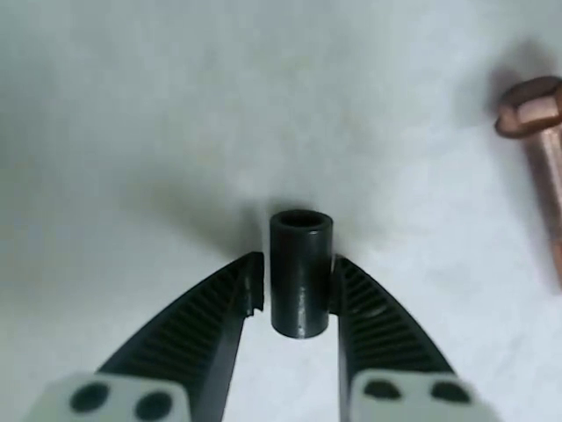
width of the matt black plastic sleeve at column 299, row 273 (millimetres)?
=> 18 mm.
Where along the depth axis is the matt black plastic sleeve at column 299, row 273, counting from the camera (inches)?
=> 4.5 in.
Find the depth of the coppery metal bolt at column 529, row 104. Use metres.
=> 0.098 m.
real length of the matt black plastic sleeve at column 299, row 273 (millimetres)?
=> 40 mm.
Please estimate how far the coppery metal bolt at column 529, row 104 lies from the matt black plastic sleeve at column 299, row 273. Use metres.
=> 0.073 m.
